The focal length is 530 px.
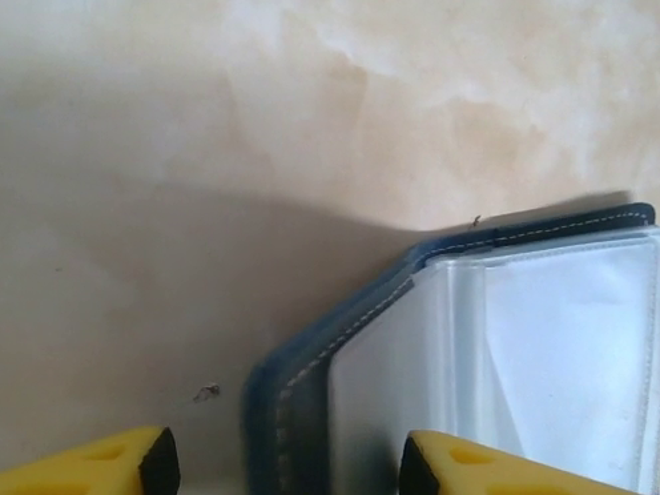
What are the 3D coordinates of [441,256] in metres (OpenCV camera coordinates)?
(0.026, 0.002, 0.128)

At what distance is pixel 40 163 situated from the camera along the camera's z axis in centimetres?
8.7

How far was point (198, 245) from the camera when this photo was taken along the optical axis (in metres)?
0.10

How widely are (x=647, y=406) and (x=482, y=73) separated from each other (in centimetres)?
11.1

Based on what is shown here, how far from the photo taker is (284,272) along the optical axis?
0.11 metres

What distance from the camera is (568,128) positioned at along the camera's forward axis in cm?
14.8

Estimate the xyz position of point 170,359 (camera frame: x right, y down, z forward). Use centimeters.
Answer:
(-3.2, 2.2, 10.1)

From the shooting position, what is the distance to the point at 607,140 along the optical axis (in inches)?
6.15

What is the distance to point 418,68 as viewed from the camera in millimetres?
123

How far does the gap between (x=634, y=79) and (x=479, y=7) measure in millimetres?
60

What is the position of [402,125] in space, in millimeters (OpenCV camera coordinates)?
(16, -28, 122)

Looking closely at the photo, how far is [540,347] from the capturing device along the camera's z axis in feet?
0.46

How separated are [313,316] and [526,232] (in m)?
0.06

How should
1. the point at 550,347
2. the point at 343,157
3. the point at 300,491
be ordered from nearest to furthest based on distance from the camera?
the point at 300,491 < the point at 343,157 < the point at 550,347

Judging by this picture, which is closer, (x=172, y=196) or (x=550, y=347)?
(x=172, y=196)

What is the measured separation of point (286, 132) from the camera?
0.11m

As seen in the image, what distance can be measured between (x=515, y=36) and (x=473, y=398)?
0.297 feet

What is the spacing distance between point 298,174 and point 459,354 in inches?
2.27

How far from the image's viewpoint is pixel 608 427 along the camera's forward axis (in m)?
0.16

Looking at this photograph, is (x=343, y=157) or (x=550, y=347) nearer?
(x=343, y=157)

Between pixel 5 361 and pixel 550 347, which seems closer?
pixel 5 361

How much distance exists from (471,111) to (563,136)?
33mm

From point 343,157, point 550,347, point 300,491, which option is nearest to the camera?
point 300,491
